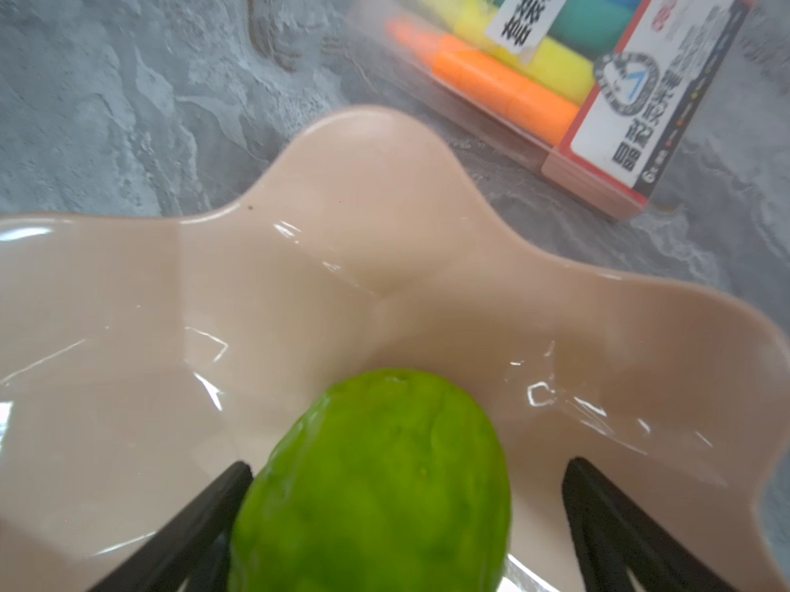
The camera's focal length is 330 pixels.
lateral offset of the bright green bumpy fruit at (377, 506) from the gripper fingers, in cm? 0.5 to the left
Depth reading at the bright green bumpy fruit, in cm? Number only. 6.3
